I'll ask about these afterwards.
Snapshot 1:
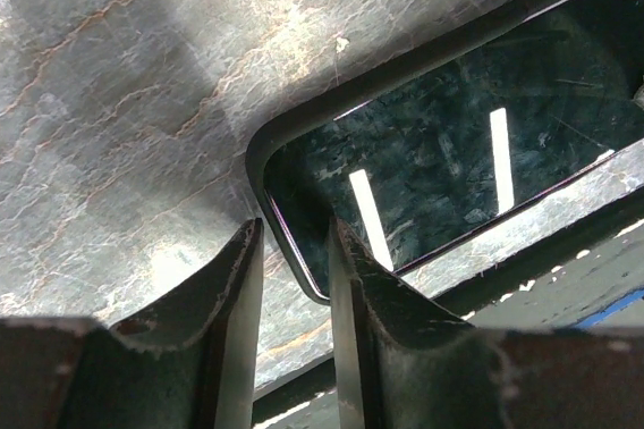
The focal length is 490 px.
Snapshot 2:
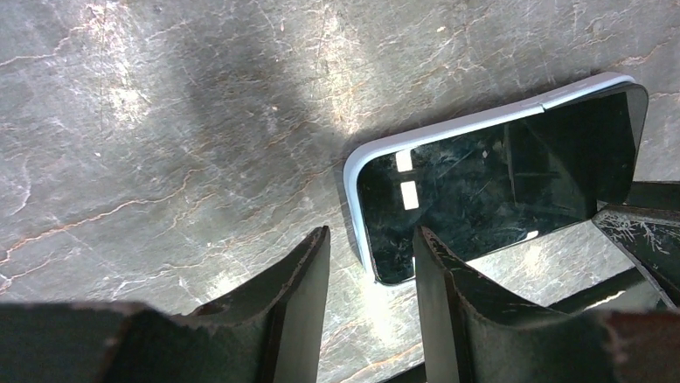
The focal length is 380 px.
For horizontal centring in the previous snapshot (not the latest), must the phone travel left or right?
left

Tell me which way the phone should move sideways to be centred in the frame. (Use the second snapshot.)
left

